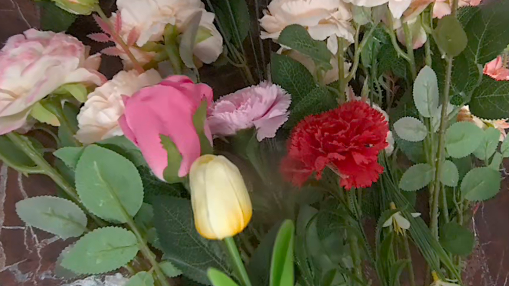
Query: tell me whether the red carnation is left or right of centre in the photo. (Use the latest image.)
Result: Right.
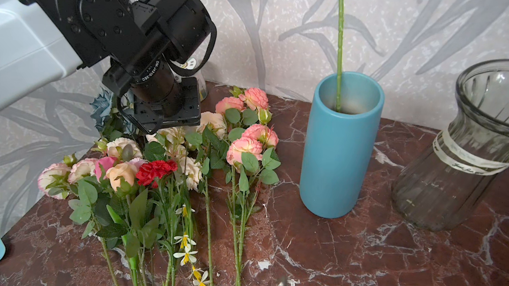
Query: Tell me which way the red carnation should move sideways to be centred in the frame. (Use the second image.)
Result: Right.
